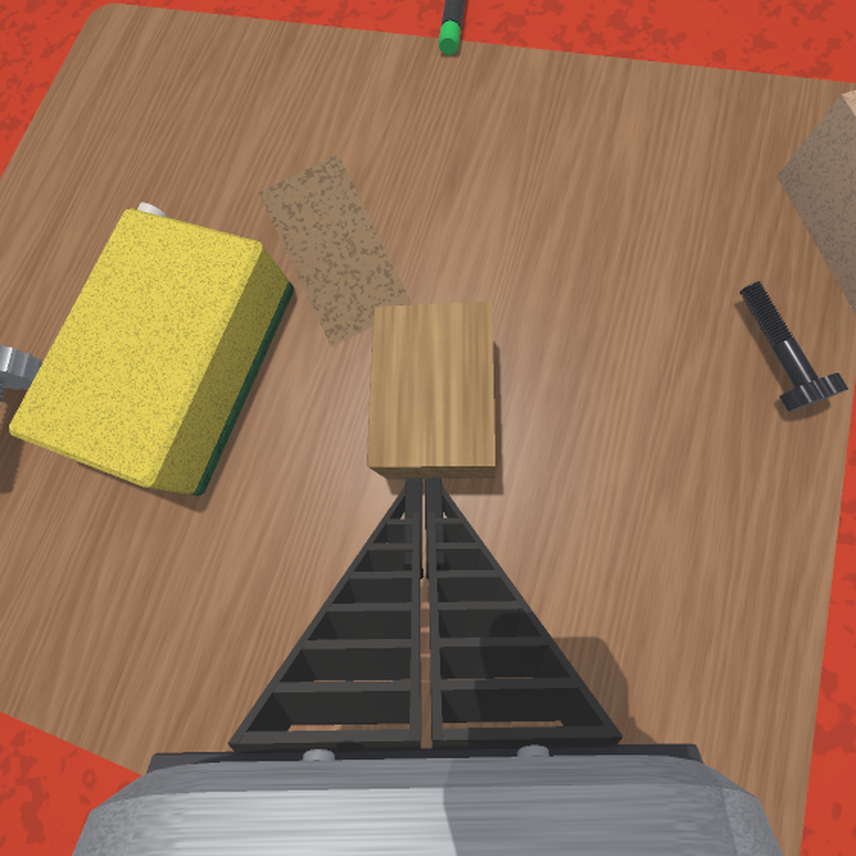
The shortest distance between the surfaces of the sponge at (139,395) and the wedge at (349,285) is 0.5 centimetres.
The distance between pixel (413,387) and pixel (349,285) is 7.5 centimetres.
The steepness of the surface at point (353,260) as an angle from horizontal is 11 degrees.
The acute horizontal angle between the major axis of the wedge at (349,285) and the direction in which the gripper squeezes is 66 degrees.
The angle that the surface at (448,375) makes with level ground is 0 degrees.
